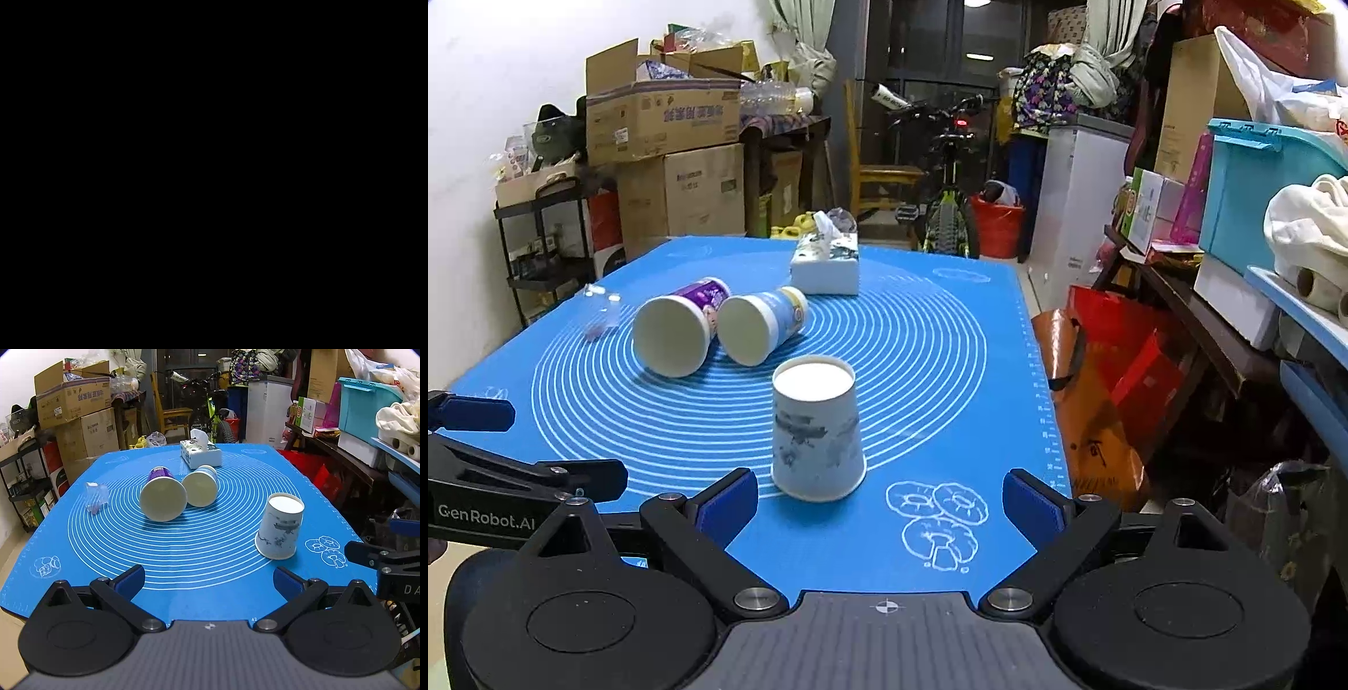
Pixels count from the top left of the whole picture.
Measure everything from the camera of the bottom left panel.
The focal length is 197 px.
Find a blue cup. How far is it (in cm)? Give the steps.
Position in the image: (202, 485)
Endpoints: (196, 468), (208, 505)
Size in pixels = √((208 − 196)² + (505 − 468)²) = 39 px
True size ≈ 7.1 cm
Depth = focal length × true size ÷ size in pixels = 197 × 7.1 ÷ 39 = 35.9 cm
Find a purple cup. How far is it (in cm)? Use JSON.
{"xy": [161, 496], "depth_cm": 31.0}
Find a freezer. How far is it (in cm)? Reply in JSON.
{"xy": [267, 407], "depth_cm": 130.8}
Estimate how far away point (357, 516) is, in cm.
71.4
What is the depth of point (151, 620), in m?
0.06
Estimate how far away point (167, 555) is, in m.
0.28
